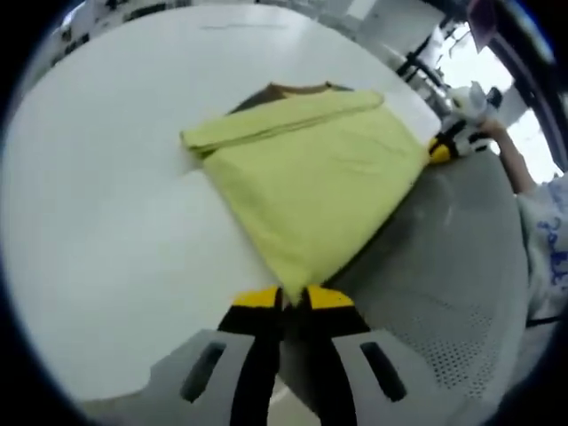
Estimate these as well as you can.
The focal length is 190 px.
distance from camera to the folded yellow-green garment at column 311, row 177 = 0.175 m
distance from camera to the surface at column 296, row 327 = 0.121 m
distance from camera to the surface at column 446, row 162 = 0.265 m
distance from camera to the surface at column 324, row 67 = 0.312 m
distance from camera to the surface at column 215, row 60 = 0.216 m
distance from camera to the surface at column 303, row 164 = 0.178 m
